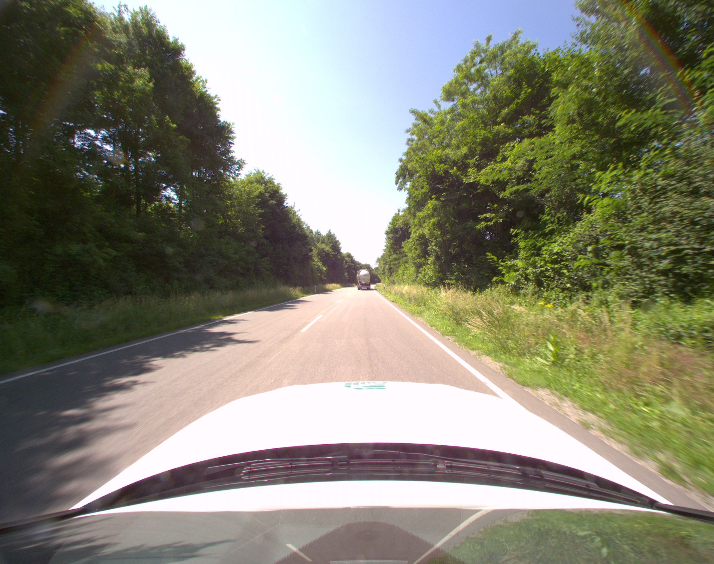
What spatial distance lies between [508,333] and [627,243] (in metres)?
3.57

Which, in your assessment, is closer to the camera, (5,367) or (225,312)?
(5,367)

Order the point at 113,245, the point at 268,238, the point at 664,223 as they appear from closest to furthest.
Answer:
the point at 664,223
the point at 113,245
the point at 268,238

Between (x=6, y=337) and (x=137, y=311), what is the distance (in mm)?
3225

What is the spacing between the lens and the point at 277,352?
583cm

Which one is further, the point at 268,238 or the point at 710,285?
the point at 268,238

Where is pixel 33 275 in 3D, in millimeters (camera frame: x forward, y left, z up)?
(9095, 11171, 157)

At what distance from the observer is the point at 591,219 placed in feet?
26.6

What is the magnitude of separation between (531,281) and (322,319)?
8588 millimetres

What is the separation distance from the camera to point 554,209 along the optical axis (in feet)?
35.3

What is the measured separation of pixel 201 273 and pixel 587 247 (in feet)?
70.5

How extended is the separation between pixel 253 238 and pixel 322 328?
25.0 metres

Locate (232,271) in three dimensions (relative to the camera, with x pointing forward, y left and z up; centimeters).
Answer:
(2490, 1207, 79)

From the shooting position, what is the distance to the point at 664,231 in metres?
5.66

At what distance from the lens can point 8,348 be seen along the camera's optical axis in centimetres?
564

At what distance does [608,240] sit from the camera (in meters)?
6.76

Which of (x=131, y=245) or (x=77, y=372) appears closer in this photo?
(x=77, y=372)

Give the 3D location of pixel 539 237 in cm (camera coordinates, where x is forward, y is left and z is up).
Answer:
(1089, -724, 174)

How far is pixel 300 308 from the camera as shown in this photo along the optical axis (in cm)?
1592

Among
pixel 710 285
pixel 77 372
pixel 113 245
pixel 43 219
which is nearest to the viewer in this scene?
pixel 77 372

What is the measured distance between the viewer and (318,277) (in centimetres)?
5849

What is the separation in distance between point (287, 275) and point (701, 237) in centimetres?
3721

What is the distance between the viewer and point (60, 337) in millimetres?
6658
